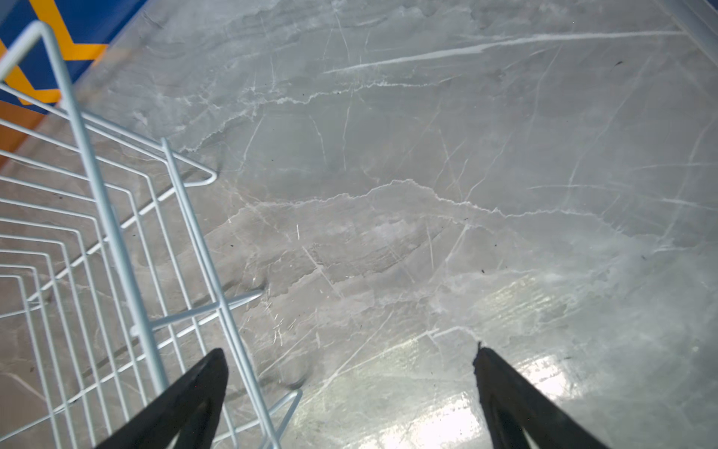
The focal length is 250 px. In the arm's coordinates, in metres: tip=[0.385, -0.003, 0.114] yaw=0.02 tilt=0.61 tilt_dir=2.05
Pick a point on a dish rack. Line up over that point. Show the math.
Dish rack: at (80, 334)
Going straight down, the gripper lands at: (387, 297)
Gap right in the image: about -0.340 m
Gap up in the image: about -0.057 m
Image right, in the arm's axes = (cos(yaw), sin(yaw)) = (cos(0.02), sin(0.02)) = (1.000, 0.020)
Image up, in the arm's axes = (-sin(yaw), cos(yaw)) = (-0.020, 1.000)
Move = gap right * image right + gap up * image up = -0.340 * (1.000, 0.020) + (-0.057) * (-0.020, 1.000) = (-0.339, -0.064) m
New position = tip + move = (0.385, -0.003) + (-0.339, -0.064) = (0.046, -0.067) m
Distance to move = sqrt((-0.339)^2 + (-0.064)^2) = 0.345 m
Lined up to begin with (within 0.02 m)? 0.345 >= 0.02, so no
